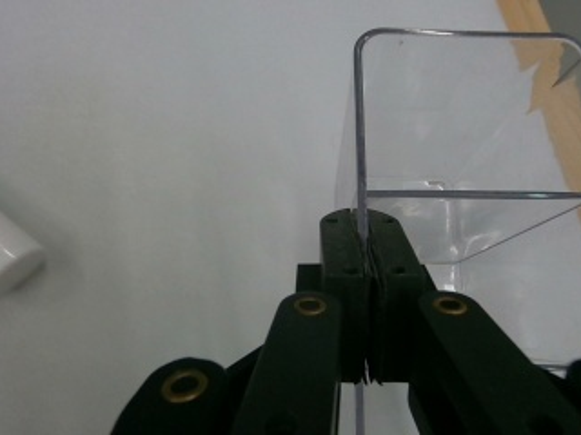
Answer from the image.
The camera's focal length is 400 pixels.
(1) Is it the spot at pixel <233, 321> or the spot at pixel <398, 314> that's closer to the camera?
Solution: The spot at pixel <398, 314>
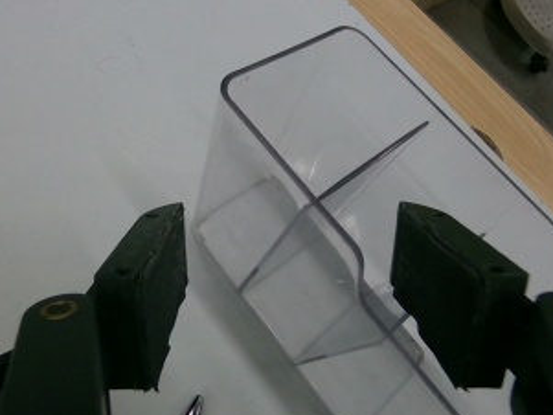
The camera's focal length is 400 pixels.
(2) Is it the spot at pixel <109, 142> or the spot at pixel <197, 63> that's closer to the camera?
Solution: The spot at pixel <109, 142>
